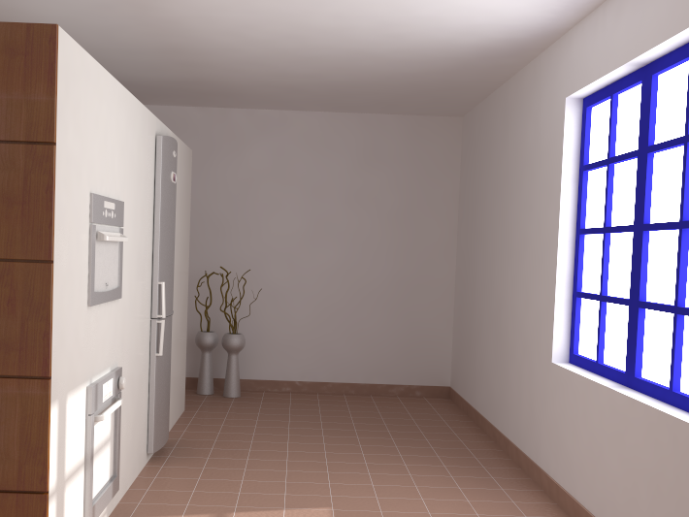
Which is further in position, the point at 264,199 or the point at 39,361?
the point at 264,199

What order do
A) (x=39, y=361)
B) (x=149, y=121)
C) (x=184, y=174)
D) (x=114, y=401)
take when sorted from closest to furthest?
(x=39, y=361)
(x=114, y=401)
(x=149, y=121)
(x=184, y=174)

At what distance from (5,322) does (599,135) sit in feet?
10.7

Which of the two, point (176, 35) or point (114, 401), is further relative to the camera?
point (176, 35)

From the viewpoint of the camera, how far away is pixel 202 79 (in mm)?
6336

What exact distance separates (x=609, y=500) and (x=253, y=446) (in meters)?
2.42

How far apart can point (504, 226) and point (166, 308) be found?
240 centimetres

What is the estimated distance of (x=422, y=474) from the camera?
4949mm

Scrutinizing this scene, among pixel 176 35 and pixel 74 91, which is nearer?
pixel 74 91

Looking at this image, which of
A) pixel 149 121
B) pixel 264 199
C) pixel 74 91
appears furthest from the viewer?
pixel 264 199

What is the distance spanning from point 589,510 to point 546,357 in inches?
40.2

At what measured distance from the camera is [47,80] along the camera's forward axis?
2.89 meters

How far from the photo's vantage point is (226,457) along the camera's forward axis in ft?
16.9

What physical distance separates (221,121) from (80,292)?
4523mm

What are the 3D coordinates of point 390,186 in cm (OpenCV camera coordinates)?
(41, -63, 769)

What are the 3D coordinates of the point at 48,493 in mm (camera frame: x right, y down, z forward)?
(-1030, 816, 2917)

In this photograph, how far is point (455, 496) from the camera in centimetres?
454

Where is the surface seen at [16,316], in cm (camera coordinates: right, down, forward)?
(-112, 20, 289)

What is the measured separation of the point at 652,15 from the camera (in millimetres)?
3611

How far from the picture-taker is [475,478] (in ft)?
16.1

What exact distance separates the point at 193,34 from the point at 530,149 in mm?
2150

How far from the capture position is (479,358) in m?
6.56

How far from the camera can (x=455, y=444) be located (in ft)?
19.0
